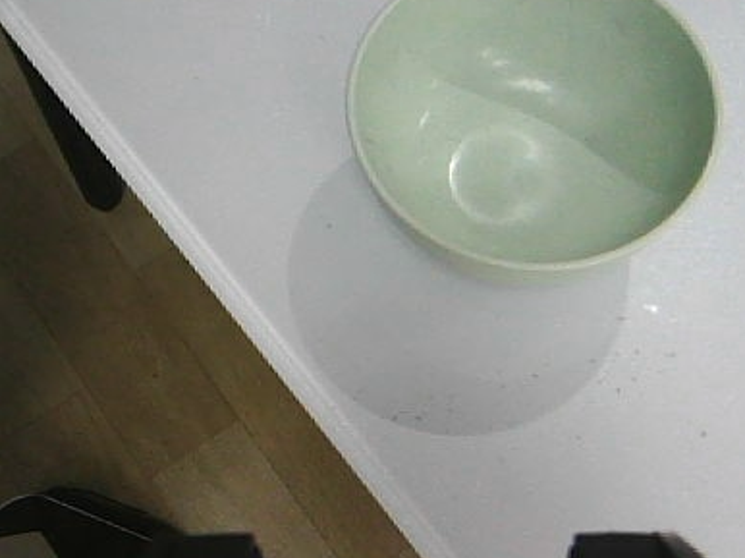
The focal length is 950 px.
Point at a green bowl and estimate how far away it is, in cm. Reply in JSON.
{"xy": [535, 112], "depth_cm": 39.2}
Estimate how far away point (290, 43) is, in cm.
42.5
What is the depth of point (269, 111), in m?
0.41
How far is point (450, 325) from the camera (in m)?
0.38
